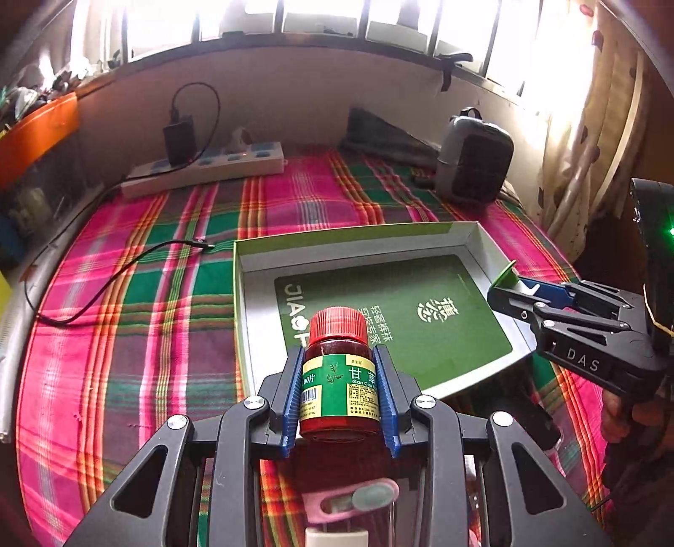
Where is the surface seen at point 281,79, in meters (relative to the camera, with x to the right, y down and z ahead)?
(-0.090, -0.338, 0.318)

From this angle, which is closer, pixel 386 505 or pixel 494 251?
pixel 386 505

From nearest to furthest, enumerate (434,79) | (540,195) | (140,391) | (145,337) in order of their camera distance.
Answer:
(140,391), (145,337), (434,79), (540,195)

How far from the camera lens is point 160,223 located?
251 mm

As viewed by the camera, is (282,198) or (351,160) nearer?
(282,198)

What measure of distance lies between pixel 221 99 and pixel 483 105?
0.526 meters

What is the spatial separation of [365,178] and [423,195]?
9.1 centimetres

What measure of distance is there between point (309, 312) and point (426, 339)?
93 millimetres

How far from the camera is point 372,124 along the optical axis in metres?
0.392

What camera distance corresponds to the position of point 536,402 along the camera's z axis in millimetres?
157

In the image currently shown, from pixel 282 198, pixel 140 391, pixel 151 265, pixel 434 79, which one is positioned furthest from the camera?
pixel 434 79

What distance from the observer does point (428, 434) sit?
64mm

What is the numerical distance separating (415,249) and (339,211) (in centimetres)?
9.4

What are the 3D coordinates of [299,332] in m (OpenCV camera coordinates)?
(-0.026, 0.033, 0.182)

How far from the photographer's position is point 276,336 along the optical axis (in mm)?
178

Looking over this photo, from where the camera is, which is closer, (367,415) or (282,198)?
(367,415)

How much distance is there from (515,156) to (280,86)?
0.577 metres

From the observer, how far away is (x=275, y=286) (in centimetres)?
20.6

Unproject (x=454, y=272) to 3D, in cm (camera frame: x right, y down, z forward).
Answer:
(11.8, -1.3, 24.0)

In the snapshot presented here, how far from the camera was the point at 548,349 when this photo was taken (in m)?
0.099

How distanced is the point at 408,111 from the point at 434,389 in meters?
0.473

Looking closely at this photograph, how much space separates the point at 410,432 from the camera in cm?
6.7

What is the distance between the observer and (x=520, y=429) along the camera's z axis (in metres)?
0.055
